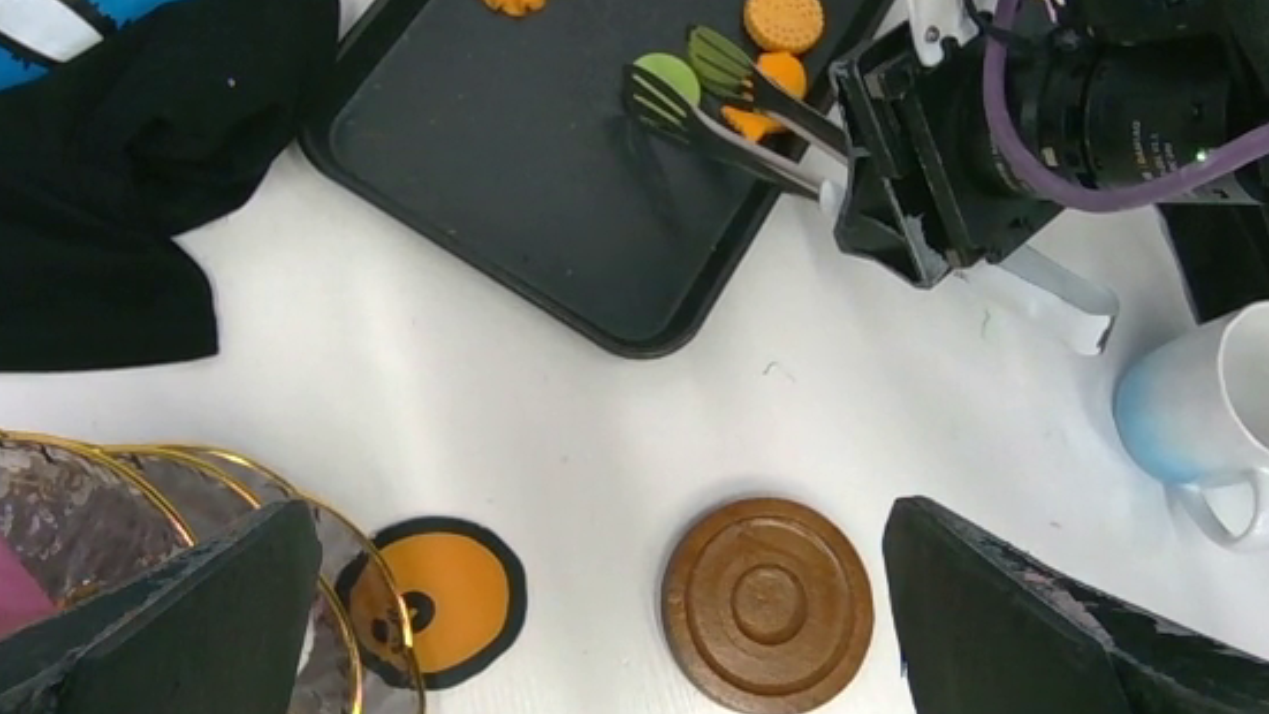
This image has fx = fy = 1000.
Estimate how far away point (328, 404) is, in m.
0.496
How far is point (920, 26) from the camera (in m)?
0.350
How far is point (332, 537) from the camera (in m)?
0.477
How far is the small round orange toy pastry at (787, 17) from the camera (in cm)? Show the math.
Real size ≈ 4.8 cm
Edges: (745, 17), (823, 17)
Apparent size = 823 − 745 = 78 px
Depth = focal length × real size ÷ apparent size = 1000 × 4.8 ÷ 78 = 61.5 cm
